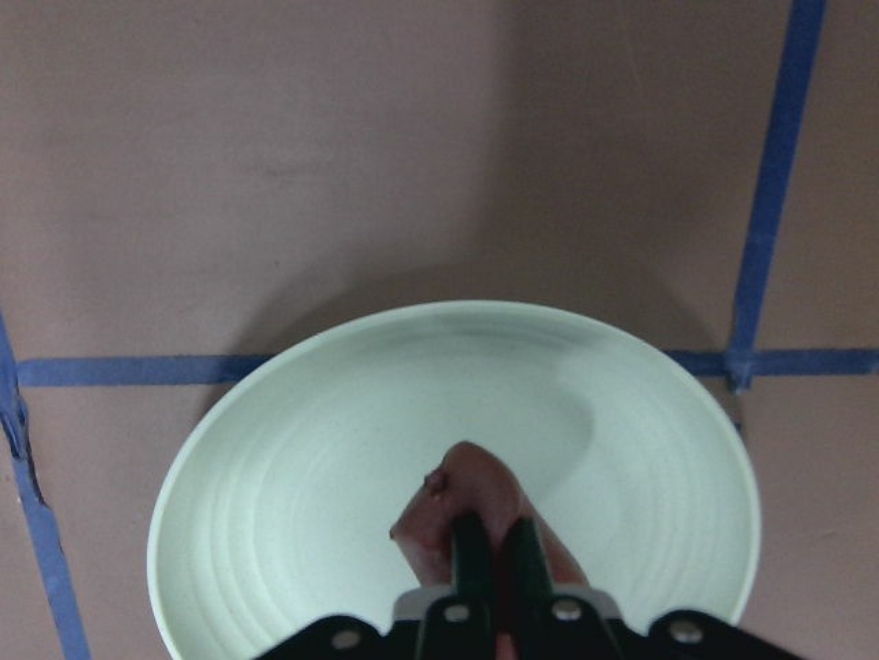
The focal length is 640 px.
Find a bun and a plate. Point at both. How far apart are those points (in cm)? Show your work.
Bun: at (460, 501), depth ≈ 15.1 cm
Plate: at (304, 481), depth ≈ 21.3 cm
Difference in the image plane ≈ 5.1 cm
Depth difference = 21.3 - 15.1 = 6.2 cm
Total distance = √(difference in the image plane² + depth difference²) = √(5.1² + 6.2²) = 8.0 cm
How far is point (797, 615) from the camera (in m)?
0.261
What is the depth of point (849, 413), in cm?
22.6
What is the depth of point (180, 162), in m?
0.179
